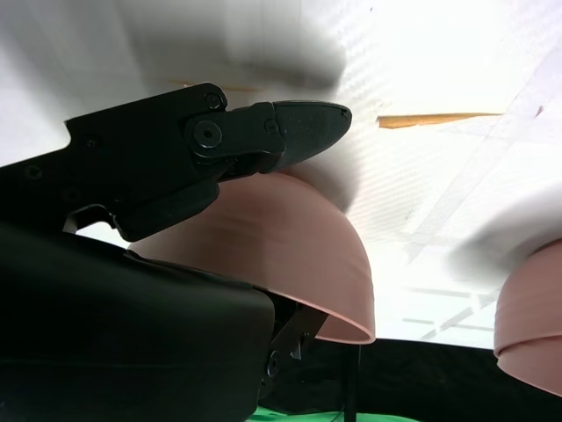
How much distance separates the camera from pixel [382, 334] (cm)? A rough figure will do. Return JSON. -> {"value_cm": 47}
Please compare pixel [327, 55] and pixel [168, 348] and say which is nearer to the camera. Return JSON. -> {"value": "pixel [168, 348]"}
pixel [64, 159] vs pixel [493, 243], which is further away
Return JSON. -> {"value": "pixel [493, 243]"}
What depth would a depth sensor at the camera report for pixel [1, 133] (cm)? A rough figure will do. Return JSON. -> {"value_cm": 17}
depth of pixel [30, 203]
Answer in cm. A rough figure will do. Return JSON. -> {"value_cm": 7}
